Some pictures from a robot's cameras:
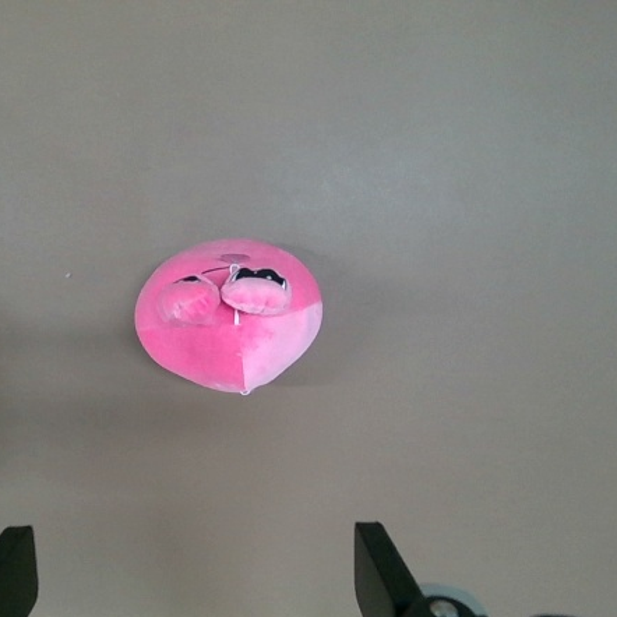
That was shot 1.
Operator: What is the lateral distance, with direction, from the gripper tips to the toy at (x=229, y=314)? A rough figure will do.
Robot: Right by 1cm.
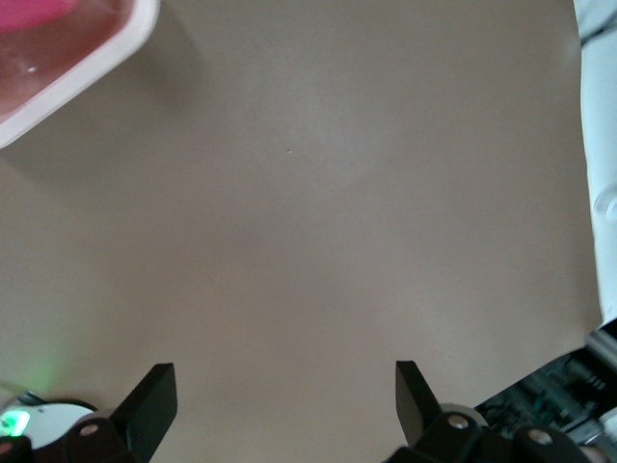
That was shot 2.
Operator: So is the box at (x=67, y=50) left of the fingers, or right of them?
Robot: Left.
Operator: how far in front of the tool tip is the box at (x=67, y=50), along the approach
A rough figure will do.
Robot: Approximately 25cm.
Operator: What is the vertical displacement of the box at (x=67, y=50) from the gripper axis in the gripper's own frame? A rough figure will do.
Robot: Up by 22cm.
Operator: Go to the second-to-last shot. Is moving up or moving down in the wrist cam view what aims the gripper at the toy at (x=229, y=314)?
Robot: Up.
